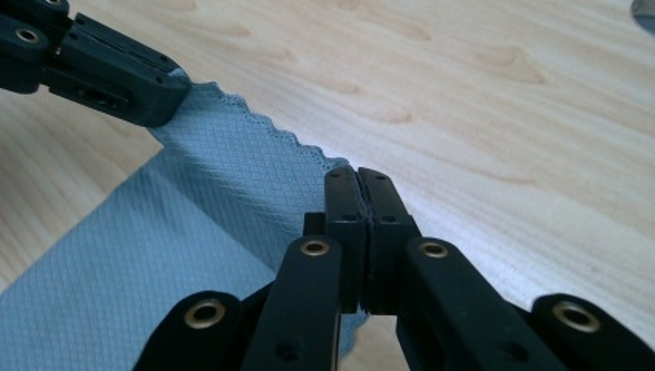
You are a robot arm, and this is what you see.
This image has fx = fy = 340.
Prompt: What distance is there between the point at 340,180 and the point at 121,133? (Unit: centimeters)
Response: ~14.9 centimeters.

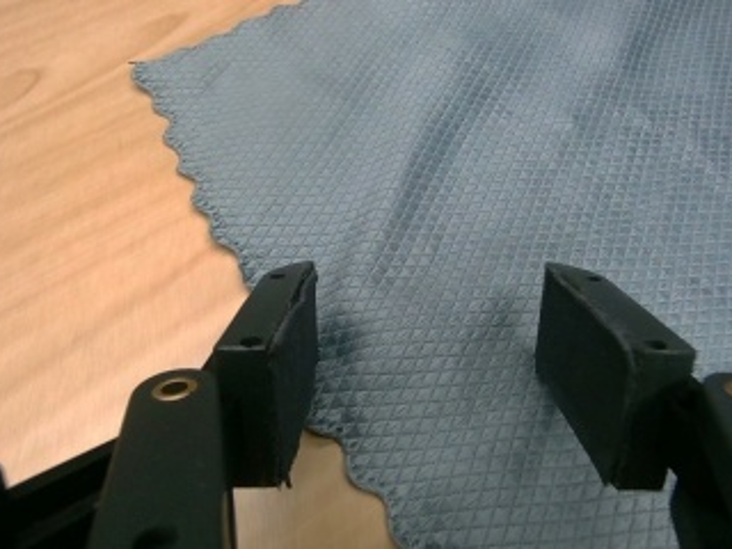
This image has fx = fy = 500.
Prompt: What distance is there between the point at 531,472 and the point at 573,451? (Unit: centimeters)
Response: ~1.0 centimeters.

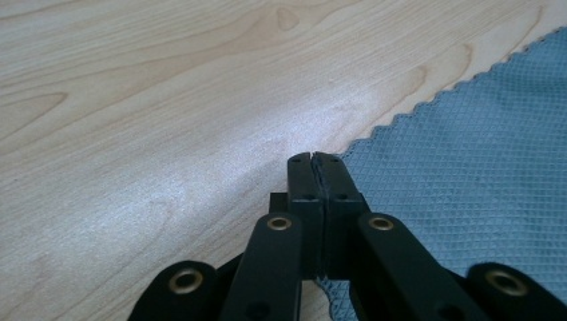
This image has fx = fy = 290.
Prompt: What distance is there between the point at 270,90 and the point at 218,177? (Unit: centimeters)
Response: ~4.6 centimeters.

